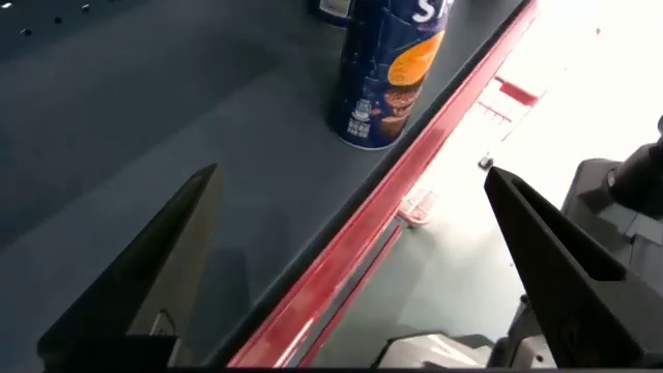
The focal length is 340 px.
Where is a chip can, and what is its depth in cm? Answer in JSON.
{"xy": [397, 27], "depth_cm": 19.0}
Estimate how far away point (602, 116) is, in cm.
177.3
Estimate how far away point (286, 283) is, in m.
0.210
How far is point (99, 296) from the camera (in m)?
0.070
